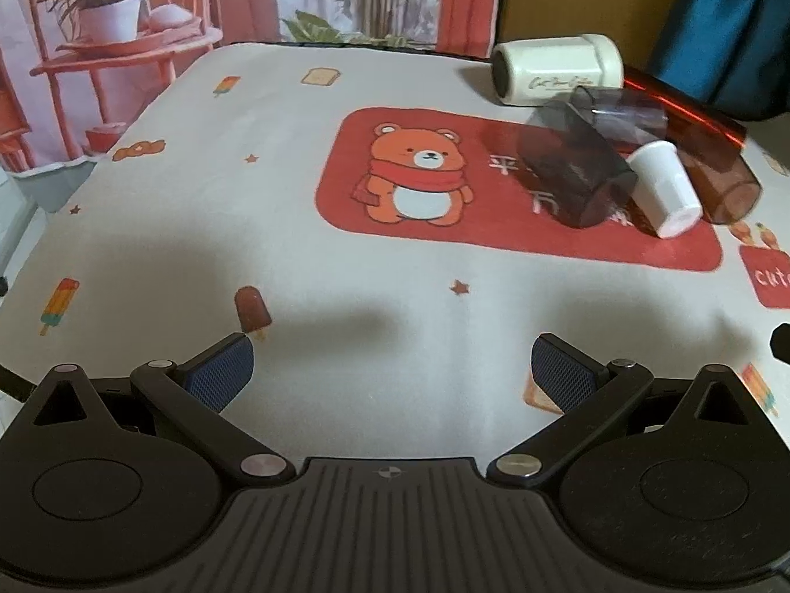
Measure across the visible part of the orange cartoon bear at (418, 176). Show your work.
Real size ≈ 8.4 cm
Opposite edges: (368, 171), (466, 181)
Size in pixels = sqrt((466 - 368)^2 + (181 - 171)^2) = 99 px
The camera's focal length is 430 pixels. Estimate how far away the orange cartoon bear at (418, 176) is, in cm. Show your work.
Distance from the camera = focal length * real size / size in pixels = 430 * 8.4 / 99 = 36.5 cm
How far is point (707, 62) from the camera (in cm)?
46.9
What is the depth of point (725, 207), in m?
0.325
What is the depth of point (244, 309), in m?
0.272
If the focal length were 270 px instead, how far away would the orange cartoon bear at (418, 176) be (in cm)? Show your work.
Distance from the camera = focal length * real size / size in pixels = 270 * 8.4 / 99 = 22.9 cm
